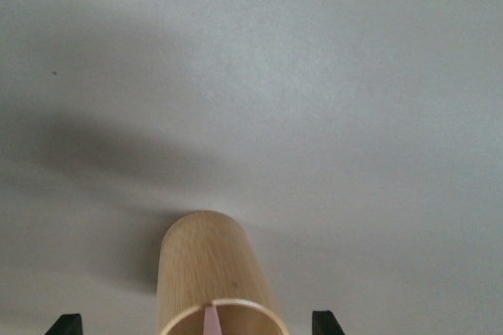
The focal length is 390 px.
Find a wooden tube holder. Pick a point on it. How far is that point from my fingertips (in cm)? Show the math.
Where the fingertips would meet: pixel (199, 317), depth ≈ 16.4 cm
Wooden tube holder: pixel (209, 267), depth ≈ 24.9 cm
Ahead = object depth - fingertip depth = 24.9 - 16.4 = 8.5 cm
Right of the fingertips ≈ 0.1 cm
Down from the fingertips ≈ -0.1 cm
Straight-line distance = √(ahead² + right² + down²) = √(8.5² + 0.1² + (-0.1)²) = 8.5 cm
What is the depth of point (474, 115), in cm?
32.7
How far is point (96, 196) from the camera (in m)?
0.310
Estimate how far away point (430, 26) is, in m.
0.300
